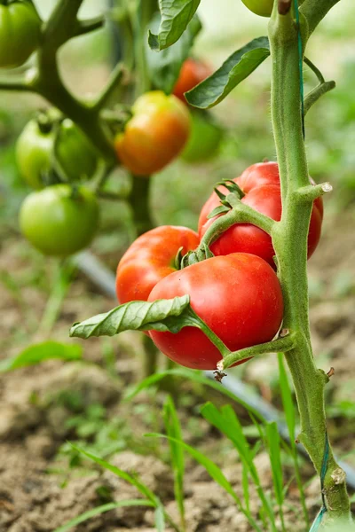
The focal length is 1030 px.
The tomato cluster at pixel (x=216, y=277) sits 58.4cm from the camera.
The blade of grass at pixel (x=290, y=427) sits 72.6cm from the camera.
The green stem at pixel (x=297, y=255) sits 59.5cm from the camera.
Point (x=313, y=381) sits 60.0cm from the camera.
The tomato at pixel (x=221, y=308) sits 58.0cm from the camera.
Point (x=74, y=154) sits 95.6cm from the camera.
